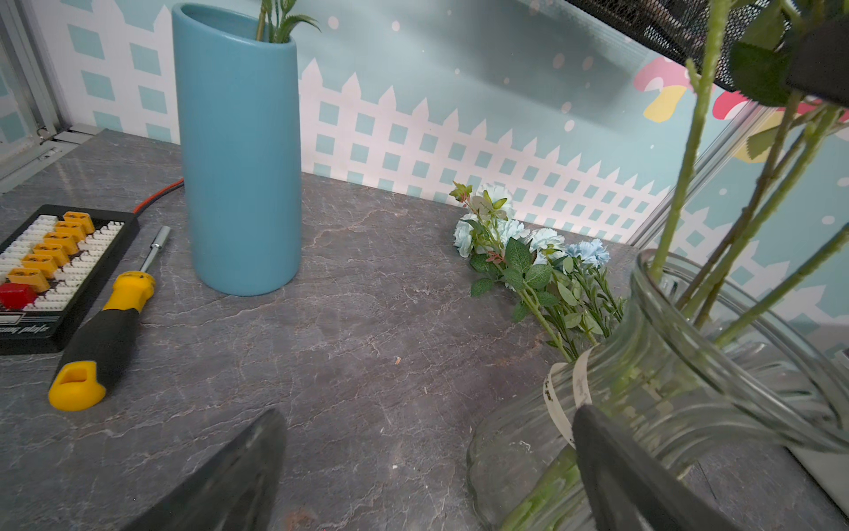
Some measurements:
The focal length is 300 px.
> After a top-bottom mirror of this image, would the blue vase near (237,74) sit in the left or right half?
Left.
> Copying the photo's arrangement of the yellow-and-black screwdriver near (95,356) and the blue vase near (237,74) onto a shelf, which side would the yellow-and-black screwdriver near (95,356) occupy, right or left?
Left.
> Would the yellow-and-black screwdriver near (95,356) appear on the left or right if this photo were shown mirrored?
Right.
